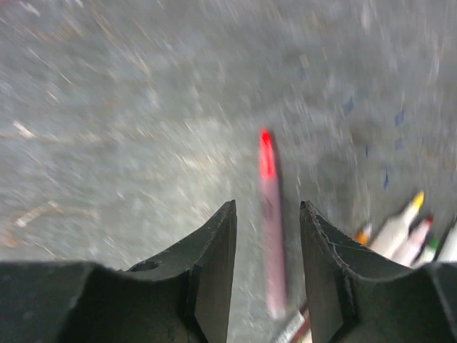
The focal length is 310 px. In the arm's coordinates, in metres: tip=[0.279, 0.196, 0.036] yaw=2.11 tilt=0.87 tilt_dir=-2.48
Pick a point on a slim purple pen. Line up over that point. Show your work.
Slim purple pen: at (268, 174)
Going straight down, the gripper lands at: (276, 200)
Gap right in the image ~ -0.004 m
Gap up in the image ~ 0.014 m
Image right, in the arm's axes = (cos(yaw), sin(yaw)) = (cos(2.11), sin(2.11)) = (-0.513, 0.858)
Image up, in the arm's axes = (-sin(yaw), cos(yaw)) = (-0.858, -0.513)
Move = gap right * image right + gap up * image up = -0.004 * (-0.513, 0.858) + 0.014 * (-0.858, -0.513) = (-0.010, -0.011) m
Goal = tip + move = (0.279, 0.196) + (-0.010, -0.011) = (0.269, 0.185) m
Length of the move = sqrt((-0.010)**2 + (-0.011)**2) = 0.015 m
Already lined up (within 0.02 m)? 0.015 < 0.02, so yes
